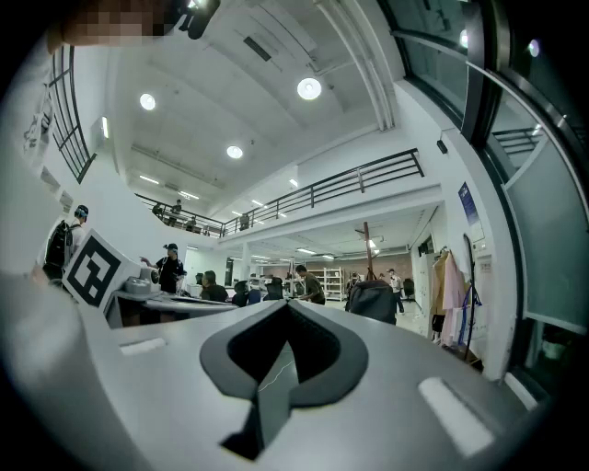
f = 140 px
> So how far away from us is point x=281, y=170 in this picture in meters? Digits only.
4.8
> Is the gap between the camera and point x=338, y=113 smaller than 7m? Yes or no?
yes
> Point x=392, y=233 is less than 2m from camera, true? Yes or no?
no
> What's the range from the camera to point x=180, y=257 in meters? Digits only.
3.9
